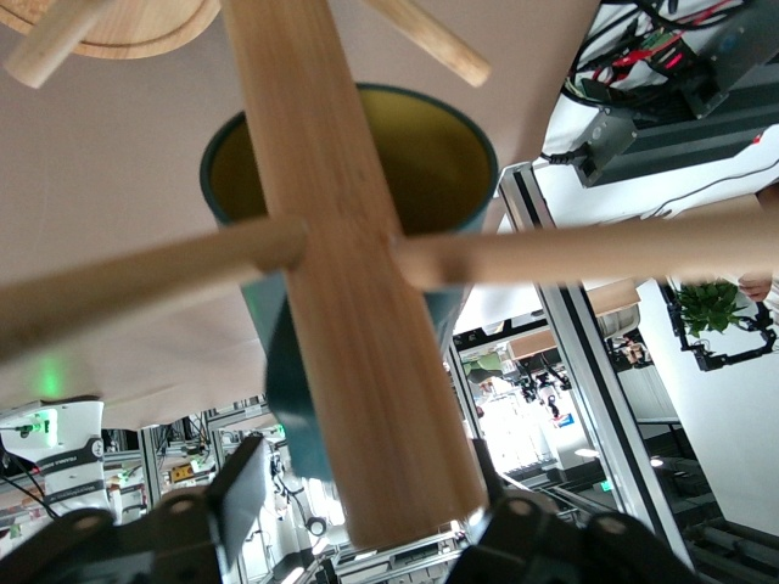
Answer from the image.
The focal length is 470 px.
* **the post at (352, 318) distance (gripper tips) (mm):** 102
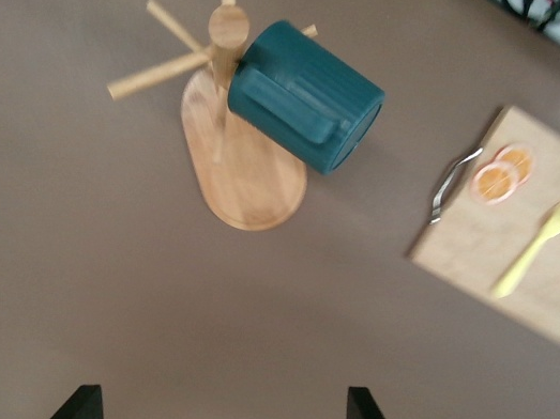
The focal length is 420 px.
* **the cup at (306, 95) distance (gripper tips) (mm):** 202
